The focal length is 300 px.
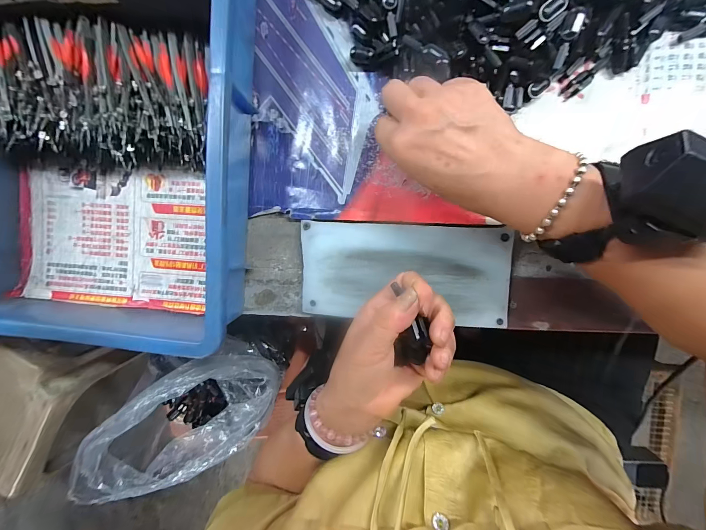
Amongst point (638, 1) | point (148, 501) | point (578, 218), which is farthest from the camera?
point (148, 501)

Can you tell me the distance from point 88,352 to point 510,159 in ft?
3.057

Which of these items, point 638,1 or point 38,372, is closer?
point 638,1

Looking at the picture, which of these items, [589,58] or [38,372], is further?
[38,372]

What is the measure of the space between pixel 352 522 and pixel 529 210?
0.246 m

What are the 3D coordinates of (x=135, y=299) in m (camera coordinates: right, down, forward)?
(-0.235, 0.037, 0.327)

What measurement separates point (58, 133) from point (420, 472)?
0.440 meters

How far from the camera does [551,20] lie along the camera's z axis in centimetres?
24.5

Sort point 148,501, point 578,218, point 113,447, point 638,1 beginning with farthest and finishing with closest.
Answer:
point 148,501 → point 113,447 → point 638,1 → point 578,218

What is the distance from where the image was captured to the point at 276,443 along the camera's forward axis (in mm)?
336

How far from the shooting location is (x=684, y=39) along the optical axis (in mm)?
261

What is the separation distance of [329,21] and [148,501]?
1679mm

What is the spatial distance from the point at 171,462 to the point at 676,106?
25.90 inches

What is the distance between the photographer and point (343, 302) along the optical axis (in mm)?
302

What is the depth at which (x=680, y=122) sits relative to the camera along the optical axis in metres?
0.266

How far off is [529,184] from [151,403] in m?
0.432

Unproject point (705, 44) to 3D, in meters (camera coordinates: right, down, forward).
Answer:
(0.303, -0.190, 0.260)

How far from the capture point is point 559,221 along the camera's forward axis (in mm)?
189

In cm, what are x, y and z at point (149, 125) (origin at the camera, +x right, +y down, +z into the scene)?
(-17.7, -12.1, 26.2)

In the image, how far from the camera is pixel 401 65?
27.0 cm

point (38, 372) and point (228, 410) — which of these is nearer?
point (228, 410)

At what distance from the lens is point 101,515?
114.7 cm

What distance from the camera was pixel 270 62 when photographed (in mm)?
302
